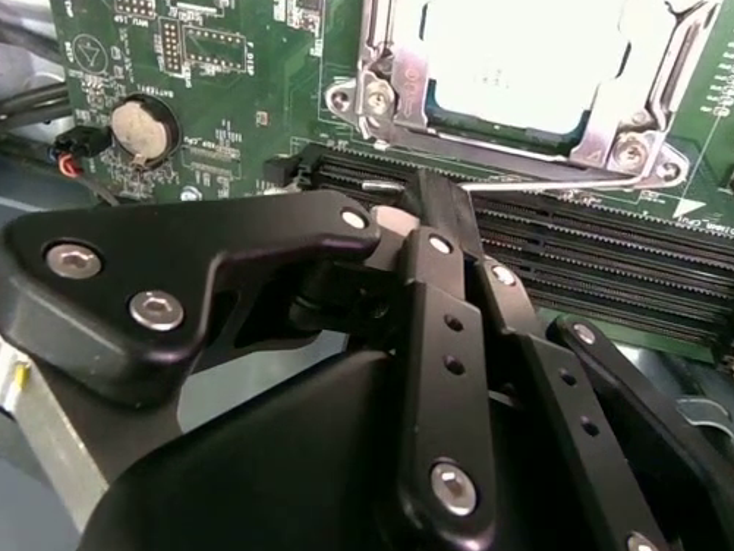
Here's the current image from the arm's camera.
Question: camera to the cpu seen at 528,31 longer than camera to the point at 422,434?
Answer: yes

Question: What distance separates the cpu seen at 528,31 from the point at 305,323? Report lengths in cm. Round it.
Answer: 9 centimetres

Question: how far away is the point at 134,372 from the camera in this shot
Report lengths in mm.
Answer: 70 millimetres

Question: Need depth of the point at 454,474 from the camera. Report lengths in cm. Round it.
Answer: 7 centimetres

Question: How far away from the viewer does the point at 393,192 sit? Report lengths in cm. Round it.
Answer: 18 centimetres

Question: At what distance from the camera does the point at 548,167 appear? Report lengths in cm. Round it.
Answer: 16 centimetres

